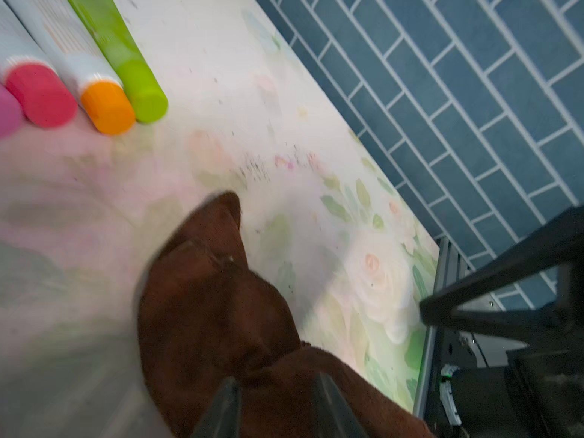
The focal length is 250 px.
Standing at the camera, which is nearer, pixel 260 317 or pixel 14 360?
pixel 14 360

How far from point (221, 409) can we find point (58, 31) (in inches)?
8.83

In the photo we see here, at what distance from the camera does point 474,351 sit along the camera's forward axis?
34.6 cm

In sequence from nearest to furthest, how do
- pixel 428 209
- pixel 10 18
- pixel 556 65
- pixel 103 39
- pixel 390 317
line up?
pixel 10 18 → pixel 103 39 → pixel 390 317 → pixel 556 65 → pixel 428 209

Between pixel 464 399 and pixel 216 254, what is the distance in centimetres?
27.4

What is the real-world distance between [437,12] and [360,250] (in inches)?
14.41

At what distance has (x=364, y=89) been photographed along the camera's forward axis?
499mm

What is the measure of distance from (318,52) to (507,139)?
35.5 cm

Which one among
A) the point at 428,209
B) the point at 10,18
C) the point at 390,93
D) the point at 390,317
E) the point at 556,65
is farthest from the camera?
the point at 428,209

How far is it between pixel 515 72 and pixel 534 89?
1.29 inches

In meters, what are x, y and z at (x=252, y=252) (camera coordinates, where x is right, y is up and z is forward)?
(-0.033, -0.026, 0.205)

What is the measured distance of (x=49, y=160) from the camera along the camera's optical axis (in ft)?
0.470

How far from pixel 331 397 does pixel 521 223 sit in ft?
1.741

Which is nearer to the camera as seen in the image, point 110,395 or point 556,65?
point 110,395

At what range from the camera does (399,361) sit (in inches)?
10.28

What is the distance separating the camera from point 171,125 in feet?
0.694

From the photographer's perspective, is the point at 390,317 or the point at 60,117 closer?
the point at 60,117

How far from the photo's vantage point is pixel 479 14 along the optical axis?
1.256 feet

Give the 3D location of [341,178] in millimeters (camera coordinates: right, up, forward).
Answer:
(67, 51, 355)

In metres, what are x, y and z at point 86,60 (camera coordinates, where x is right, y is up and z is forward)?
(-0.131, 0.094, 0.157)

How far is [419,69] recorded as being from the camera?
444 millimetres

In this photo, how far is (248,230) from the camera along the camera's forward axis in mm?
213

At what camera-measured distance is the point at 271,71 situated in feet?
1.205
